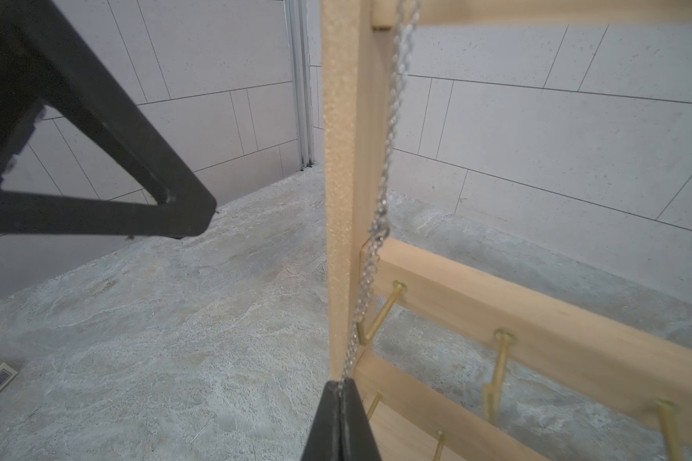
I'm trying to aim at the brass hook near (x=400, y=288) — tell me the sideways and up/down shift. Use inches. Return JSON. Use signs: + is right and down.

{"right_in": 1, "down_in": -1}

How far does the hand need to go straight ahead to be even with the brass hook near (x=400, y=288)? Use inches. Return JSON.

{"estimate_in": 1}

